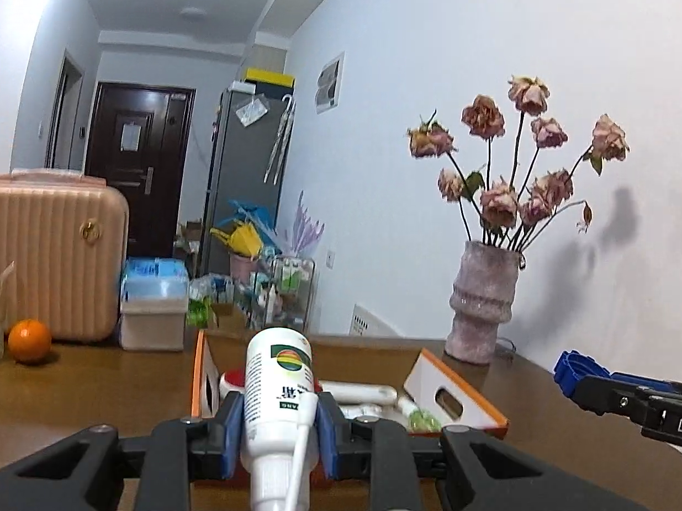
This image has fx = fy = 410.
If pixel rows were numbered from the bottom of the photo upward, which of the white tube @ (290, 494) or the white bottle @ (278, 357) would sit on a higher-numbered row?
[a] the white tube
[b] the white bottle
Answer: b
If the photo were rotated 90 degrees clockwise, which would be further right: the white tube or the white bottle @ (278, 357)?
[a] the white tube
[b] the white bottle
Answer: b
